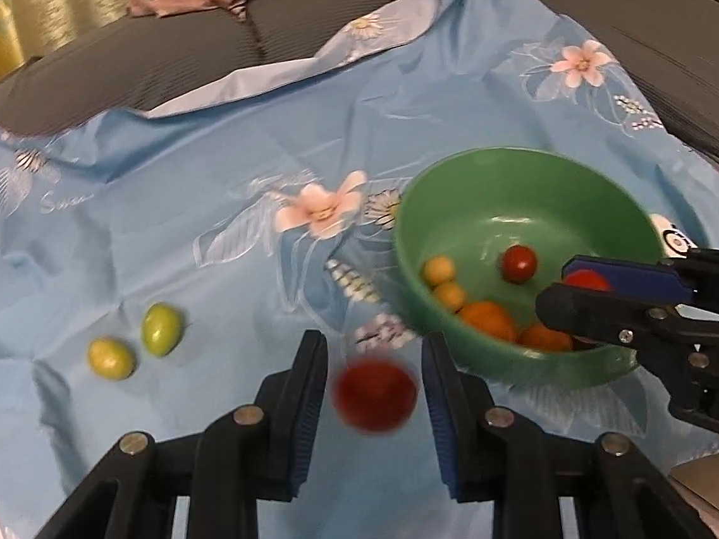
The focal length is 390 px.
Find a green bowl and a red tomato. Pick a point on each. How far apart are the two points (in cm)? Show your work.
Green bowl: pixel (480, 201), depth ≈ 34.0 cm
Red tomato: pixel (520, 264), depth ≈ 30.1 cm
Difference across the image ≈ 5.9 cm
Depth difference = 34.0 - 30.1 = 3.9 cm
Distance = √(difference across the image² + depth difference²) = √(5.9² + 3.9²) = 7.1 cm
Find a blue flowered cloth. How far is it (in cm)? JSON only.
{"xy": [249, 213], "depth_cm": 34.7}
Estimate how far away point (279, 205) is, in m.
0.35
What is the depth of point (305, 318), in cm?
30.1
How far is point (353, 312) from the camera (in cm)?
27.4
